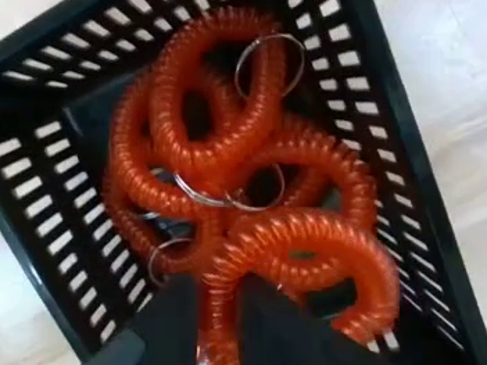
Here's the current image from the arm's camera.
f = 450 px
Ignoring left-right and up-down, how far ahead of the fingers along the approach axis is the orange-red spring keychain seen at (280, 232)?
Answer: around 0.007 m
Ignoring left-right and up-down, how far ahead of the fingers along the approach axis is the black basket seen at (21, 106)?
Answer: around 0.053 m
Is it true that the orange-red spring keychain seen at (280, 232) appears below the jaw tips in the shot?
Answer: no
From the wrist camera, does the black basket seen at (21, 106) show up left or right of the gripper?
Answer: left
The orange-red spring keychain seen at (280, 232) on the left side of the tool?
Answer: no
